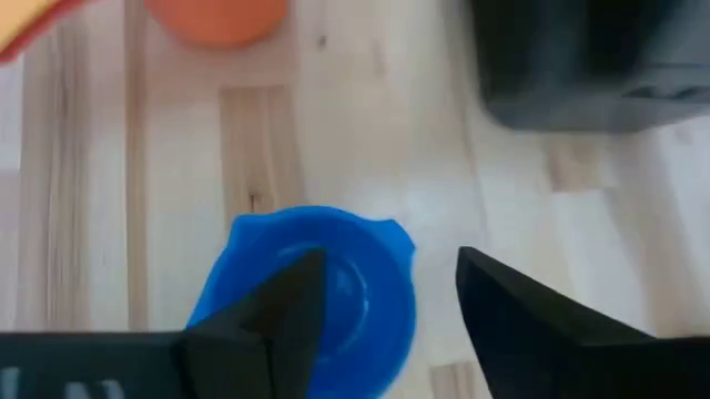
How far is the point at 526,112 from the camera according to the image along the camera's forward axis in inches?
7.39

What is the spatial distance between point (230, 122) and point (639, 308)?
0.242 meters

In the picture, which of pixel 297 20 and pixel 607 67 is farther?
pixel 297 20

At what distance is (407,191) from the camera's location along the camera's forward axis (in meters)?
0.188

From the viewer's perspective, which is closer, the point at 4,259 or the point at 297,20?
the point at 4,259

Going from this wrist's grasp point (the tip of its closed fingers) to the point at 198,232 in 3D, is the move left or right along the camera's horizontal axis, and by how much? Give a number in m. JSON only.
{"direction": "left", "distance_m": 0.086}

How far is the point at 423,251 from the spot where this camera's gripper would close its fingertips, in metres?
0.078

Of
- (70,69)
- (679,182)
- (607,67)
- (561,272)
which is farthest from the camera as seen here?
(679,182)

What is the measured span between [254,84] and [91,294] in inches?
4.81

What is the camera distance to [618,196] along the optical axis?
0.208 metres

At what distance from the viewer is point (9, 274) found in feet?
0.501

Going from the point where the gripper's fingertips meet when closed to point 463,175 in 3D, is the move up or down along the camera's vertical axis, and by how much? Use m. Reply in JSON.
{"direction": "up", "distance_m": 0.033}

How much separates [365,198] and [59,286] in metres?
0.142

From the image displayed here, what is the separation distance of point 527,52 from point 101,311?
224 mm

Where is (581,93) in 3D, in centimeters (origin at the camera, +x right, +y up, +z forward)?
(10.2, 5.0, 16.3)

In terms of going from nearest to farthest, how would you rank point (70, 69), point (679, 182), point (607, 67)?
1. point (607, 67)
2. point (70, 69)
3. point (679, 182)

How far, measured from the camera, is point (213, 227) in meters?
0.169

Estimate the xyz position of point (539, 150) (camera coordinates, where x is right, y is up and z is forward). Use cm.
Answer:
(10.3, 3.0, 20.4)

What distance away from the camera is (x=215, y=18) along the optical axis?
164 mm

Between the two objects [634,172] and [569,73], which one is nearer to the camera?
[569,73]

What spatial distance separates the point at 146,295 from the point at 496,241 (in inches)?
6.80

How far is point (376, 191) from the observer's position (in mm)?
185

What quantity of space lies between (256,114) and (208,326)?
0.457ft

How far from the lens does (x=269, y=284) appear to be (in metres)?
0.079

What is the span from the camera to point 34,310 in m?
0.152

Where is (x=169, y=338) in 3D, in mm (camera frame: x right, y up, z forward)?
(-19, -14, 36)

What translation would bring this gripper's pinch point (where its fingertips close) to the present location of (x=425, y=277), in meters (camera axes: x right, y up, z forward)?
(0.023, -0.019, 0.073)
